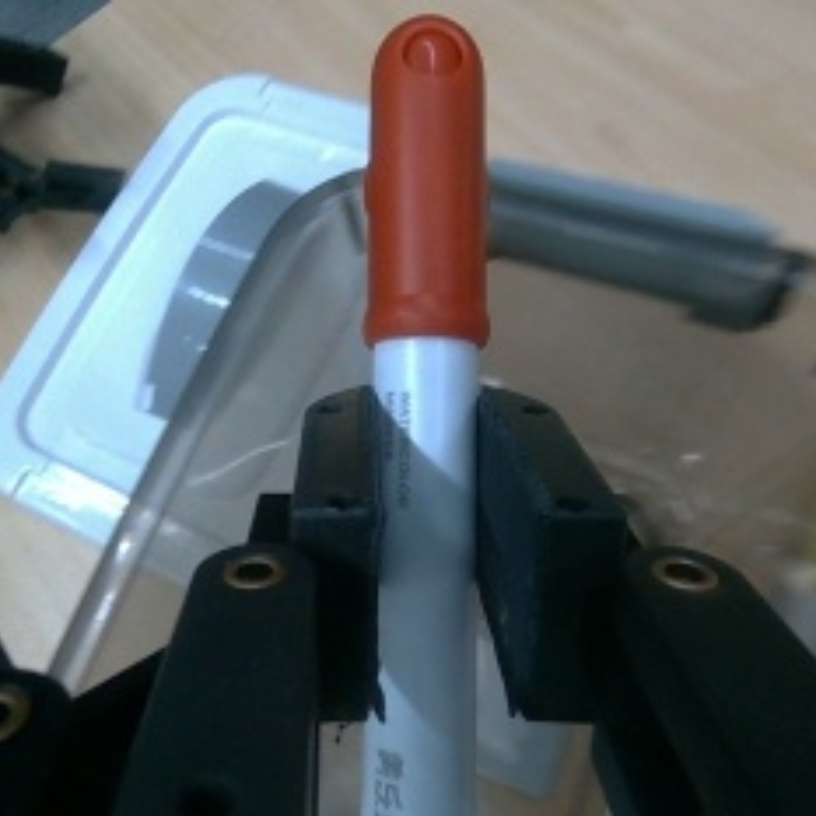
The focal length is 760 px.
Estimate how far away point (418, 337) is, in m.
0.099
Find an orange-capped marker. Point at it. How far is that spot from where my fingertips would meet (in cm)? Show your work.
Where the fingertips would meet: at (409, 463), depth ≈ 11.2 cm
Orange-capped marker: at (425, 176), depth ≈ 10.3 cm
Ahead = object depth - fingertip depth = 10.3 - 11.2 = -0.9 cm
Right of the fingertips ≈ 0.1 cm
Down from the fingertips ≈ -3.9 cm
Straight-line distance = sqrt(ahead^2 + right^2 + down^2) = sqrt((-0.9)^2 + 0.1^2 + (-3.9)^2) = 4.0 cm
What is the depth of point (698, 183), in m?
0.336
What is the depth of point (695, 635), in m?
0.062
